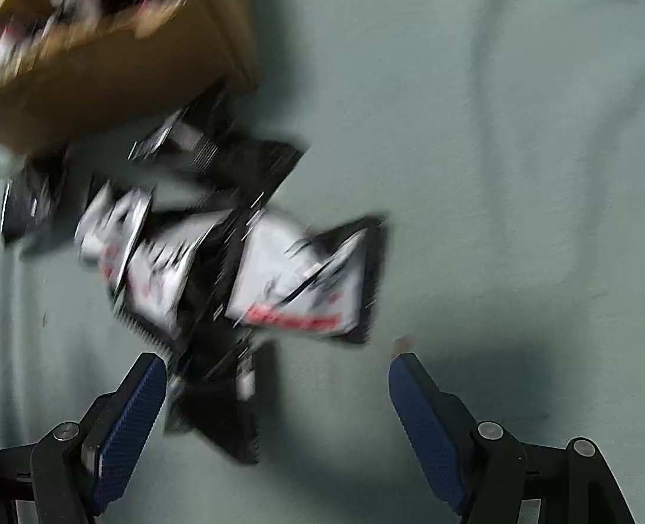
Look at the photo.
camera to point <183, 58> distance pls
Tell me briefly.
The distance between the lens and point <183, 58> is 0.121 m.
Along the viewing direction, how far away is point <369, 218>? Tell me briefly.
The depth of point <369, 218> is 0.136 m.
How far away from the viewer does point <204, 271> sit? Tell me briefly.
From the lens, point <204, 271> is about 0.121 m away.
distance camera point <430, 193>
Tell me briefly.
The camera is separated from point <430, 193> by 0.135 m.
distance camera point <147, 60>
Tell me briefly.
The z-distance from the camera to point <147, 60> is 0.115 m.
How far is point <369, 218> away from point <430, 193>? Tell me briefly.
Point <430, 193> lies at a distance from point <369, 218> of about 0.026 m.
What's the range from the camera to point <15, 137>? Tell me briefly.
From the viewpoint of this photo, point <15, 137> is 0.134 m away.
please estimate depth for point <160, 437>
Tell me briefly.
The estimated depth of point <160, 437> from the camera is 0.135 m.
